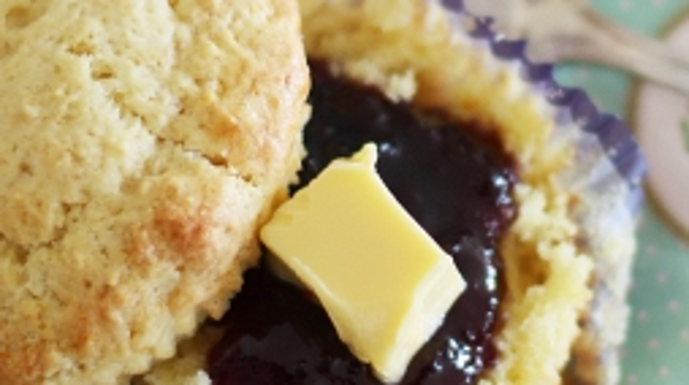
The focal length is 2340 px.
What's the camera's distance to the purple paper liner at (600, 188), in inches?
13.3 in.
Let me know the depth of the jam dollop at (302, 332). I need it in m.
0.315 m.
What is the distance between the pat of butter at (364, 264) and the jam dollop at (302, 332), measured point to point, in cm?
1.8 cm.
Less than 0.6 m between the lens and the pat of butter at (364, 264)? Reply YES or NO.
YES.
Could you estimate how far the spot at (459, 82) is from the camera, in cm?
34.2 cm.
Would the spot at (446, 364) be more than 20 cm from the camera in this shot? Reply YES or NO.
YES.
